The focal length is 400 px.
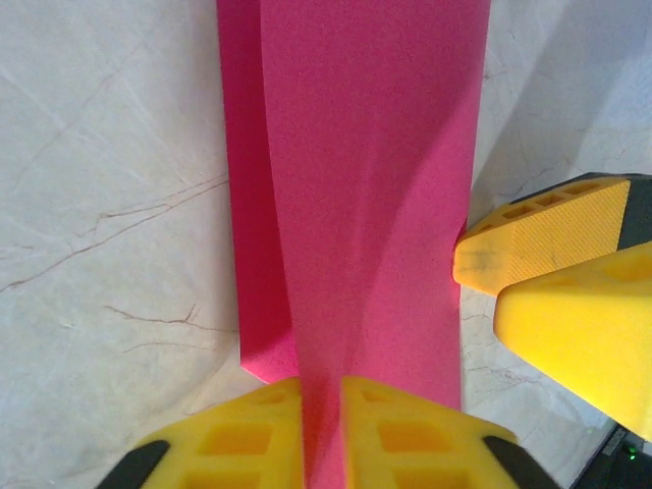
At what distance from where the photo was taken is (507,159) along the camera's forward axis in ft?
0.530

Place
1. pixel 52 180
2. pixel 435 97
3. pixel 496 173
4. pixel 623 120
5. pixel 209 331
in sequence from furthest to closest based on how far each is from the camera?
pixel 623 120 → pixel 496 173 → pixel 435 97 → pixel 209 331 → pixel 52 180

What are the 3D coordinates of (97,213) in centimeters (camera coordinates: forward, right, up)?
(7.1, -4.0, 0.6)

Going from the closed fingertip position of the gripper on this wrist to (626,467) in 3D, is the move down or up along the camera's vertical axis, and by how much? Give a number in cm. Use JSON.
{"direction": "down", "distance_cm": 15.6}

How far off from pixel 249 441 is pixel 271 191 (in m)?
0.052

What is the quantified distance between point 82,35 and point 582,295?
108 millimetres

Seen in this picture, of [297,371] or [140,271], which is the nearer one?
[140,271]

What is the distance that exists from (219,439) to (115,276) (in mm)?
35

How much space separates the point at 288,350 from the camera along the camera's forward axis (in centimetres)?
10.2

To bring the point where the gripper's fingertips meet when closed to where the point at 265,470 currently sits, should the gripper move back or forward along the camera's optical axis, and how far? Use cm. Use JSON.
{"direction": "back", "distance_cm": 3.6}

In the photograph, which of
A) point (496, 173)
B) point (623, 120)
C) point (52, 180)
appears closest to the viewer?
point (52, 180)

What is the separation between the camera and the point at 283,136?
92 mm

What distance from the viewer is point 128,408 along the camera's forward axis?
0.080 metres

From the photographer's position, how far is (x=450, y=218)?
140 millimetres

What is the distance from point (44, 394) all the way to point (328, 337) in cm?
6.4

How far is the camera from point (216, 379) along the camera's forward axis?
9.2 centimetres

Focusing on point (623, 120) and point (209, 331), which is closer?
point (209, 331)

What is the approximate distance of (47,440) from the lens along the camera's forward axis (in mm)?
72

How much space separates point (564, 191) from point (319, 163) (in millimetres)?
105

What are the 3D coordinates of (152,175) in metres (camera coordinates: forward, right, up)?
(0.076, -0.032, 0.013)

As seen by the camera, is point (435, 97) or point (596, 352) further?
point (435, 97)

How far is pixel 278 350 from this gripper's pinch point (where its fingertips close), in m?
0.016

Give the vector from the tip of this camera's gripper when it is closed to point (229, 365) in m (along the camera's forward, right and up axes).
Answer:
(0.001, -0.022, 0.007)

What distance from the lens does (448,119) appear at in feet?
0.427

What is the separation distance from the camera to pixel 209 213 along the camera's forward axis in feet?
0.278

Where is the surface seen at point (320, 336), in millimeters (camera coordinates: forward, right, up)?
(107, 0, -24)

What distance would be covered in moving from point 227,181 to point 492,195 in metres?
0.114
